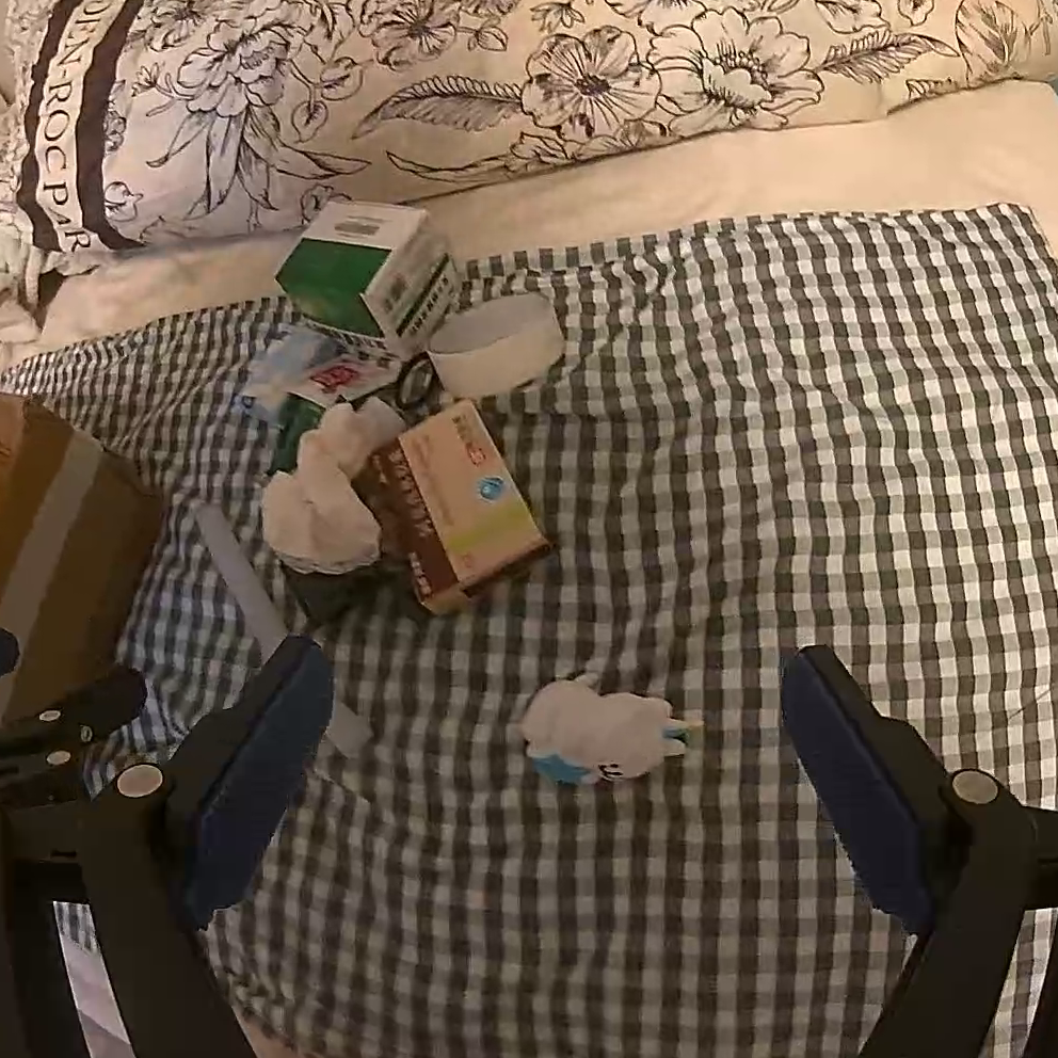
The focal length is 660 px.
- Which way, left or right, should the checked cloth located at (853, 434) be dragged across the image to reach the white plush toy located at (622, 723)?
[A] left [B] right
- [A] left
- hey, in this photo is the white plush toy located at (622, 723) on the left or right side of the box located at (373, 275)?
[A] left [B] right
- [B] right
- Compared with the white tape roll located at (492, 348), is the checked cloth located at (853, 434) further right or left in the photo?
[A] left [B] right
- [B] right
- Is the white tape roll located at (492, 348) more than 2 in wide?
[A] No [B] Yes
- [B] Yes
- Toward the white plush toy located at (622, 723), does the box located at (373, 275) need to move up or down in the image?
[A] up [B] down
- [B] down
